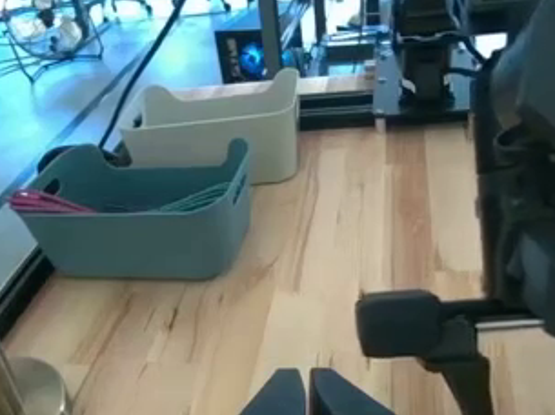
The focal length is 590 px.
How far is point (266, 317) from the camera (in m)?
0.49
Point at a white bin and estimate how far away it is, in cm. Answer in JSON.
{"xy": [186, 133], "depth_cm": 60.5}
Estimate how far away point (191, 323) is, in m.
0.49
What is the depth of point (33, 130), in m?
3.27
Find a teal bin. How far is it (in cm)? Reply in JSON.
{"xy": [142, 242], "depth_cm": 51.0}
